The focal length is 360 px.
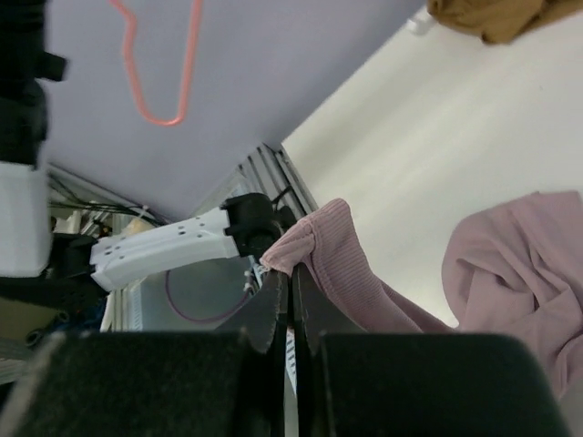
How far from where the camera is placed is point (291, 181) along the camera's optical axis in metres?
0.70

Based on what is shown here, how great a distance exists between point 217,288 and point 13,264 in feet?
1.15

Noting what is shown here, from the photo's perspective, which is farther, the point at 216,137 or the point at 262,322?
the point at 216,137

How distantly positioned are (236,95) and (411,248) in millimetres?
461

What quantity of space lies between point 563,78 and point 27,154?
24.12 inches

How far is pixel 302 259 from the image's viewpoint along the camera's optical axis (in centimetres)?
13.6

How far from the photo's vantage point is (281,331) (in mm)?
77

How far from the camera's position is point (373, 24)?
70.0cm

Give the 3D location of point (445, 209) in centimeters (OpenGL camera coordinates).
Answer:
(20.0, 1.7, -47.2)

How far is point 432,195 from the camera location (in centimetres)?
49.4

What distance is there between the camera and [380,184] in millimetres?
558

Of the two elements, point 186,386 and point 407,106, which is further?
point 407,106

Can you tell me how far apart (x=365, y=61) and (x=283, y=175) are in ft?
0.96

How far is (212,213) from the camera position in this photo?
51.6 centimetres

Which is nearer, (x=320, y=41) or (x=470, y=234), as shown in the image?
(x=470, y=234)

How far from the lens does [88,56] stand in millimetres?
579

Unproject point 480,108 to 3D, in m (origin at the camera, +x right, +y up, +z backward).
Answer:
(0.263, 0.161, -0.501)

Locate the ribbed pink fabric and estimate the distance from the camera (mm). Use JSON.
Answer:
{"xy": [319, 233], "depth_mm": 136}
